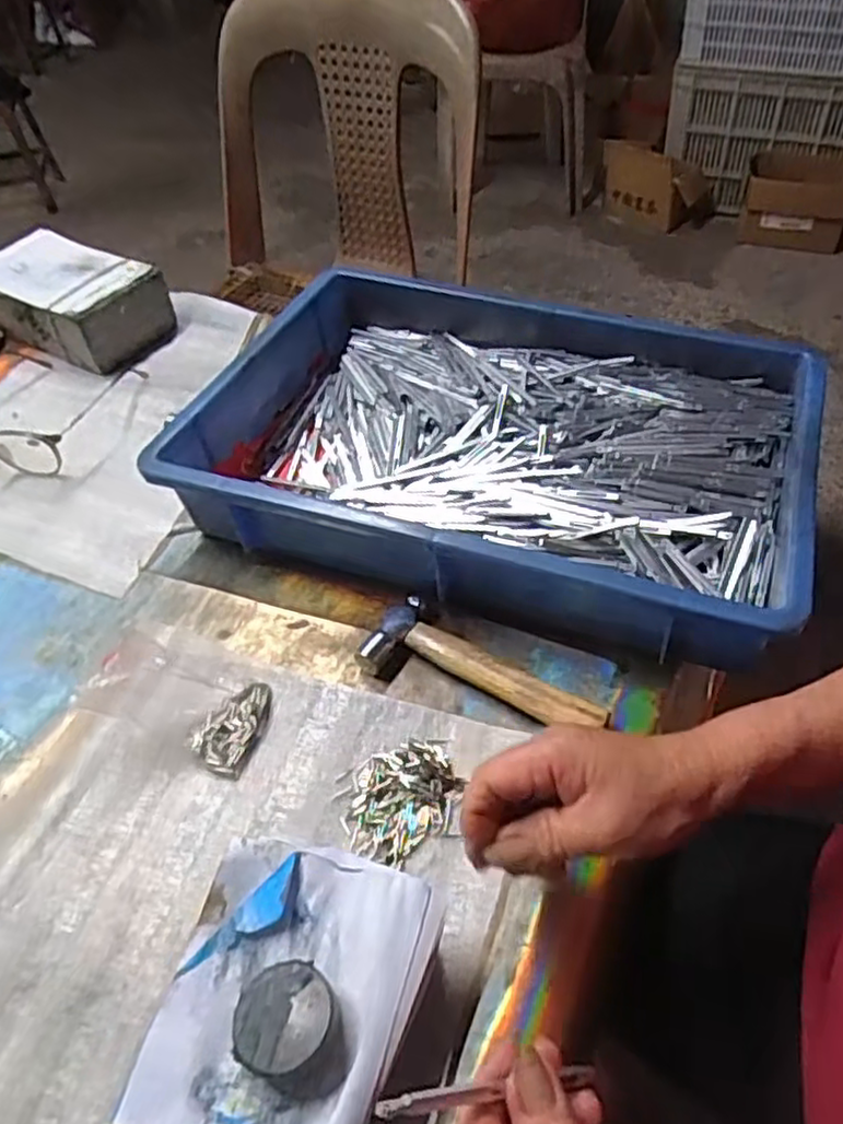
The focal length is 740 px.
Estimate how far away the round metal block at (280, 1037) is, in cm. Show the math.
Opposite edges: (294, 958), (294, 1099)
Physical size ≈ 5.5 cm
Size in the image = 1099 - 958 = 141 px
Distance = focal length × physical size / size in the image = 740 × 5.5 / 141 = 28.9 cm
